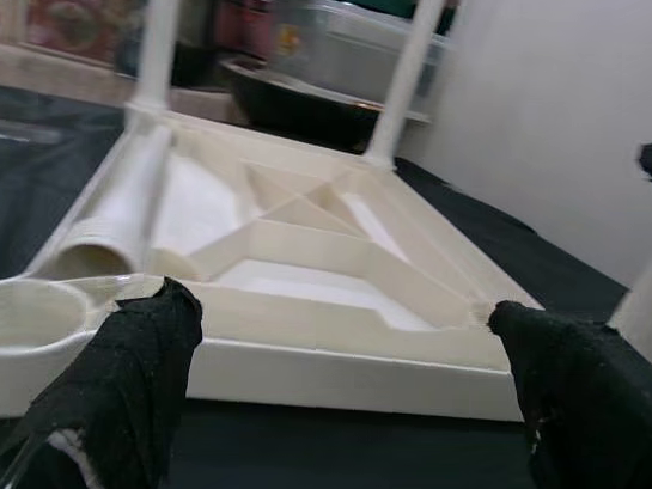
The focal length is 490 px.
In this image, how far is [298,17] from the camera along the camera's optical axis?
29.50 inches

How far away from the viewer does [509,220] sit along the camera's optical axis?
68.4 cm

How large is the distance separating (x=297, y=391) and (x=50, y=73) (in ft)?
2.680

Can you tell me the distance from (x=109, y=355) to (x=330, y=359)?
0.400 feet

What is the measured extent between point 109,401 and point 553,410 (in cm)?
7.0

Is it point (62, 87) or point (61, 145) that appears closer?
point (61, 145)

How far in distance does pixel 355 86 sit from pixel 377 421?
63.3cm

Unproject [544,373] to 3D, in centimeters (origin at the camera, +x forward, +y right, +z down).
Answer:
(8.4, 3.8, 2.3)

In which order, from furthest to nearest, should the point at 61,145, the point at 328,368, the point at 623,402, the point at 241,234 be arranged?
the point at 61,145
the point at 241,234
the point at 328,368
the point at 623,402

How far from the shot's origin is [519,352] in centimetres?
9.5

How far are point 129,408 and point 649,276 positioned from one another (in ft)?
0.851

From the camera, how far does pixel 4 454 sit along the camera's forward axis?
58 millimetres

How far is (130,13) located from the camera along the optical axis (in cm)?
82.3

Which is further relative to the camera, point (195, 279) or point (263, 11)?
point (263, 11)

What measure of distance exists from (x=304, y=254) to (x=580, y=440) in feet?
0.831

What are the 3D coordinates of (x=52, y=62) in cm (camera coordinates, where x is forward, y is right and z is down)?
(78.0, -44.8, -29.7)

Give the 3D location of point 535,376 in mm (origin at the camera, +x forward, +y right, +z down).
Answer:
(87, 38, 24)

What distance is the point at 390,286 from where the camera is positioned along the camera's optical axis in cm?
32.1

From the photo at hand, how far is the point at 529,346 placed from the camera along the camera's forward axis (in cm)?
9.1

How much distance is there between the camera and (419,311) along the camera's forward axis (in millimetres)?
302

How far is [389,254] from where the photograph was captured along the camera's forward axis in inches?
12.85

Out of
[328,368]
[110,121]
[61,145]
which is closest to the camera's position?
[328,368]

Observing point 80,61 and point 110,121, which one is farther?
point 80,61
